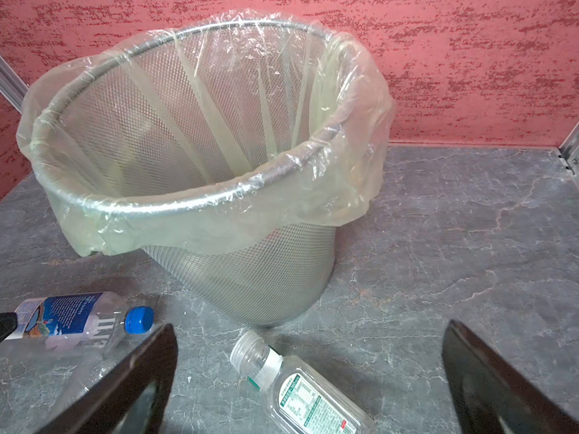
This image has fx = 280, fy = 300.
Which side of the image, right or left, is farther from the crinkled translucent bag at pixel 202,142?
Right.
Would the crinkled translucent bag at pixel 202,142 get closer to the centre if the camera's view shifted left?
Yes.
